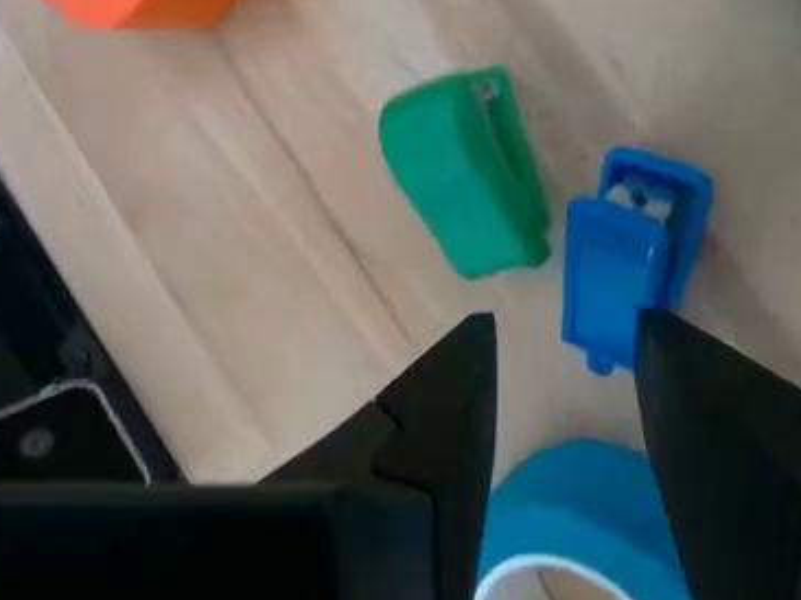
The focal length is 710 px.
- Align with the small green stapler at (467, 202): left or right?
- Left
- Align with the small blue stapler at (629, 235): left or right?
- Right
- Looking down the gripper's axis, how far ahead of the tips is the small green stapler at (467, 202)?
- 25 mm
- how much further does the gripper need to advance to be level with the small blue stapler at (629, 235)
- 8 mm
